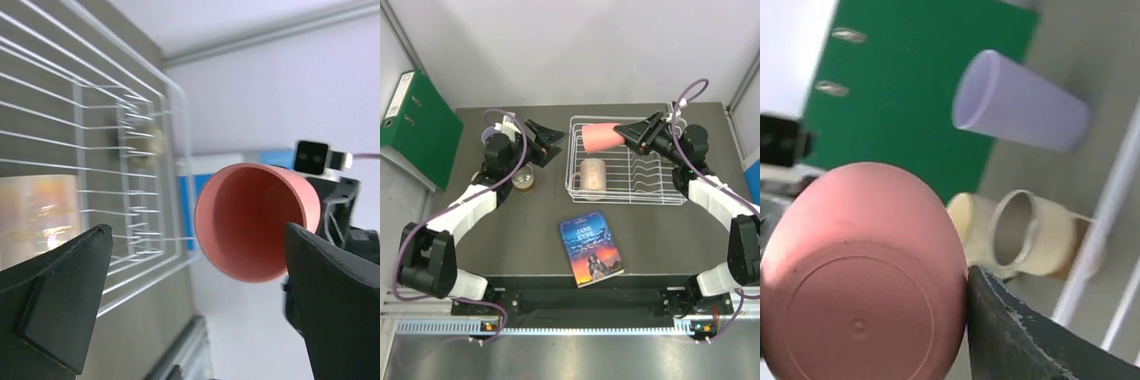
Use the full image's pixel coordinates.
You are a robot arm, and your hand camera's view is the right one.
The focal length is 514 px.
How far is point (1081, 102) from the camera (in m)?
0.560
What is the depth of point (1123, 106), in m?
0.506
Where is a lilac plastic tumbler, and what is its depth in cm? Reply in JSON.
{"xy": [1021, 101], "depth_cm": 52.0}
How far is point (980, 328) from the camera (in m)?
0.120
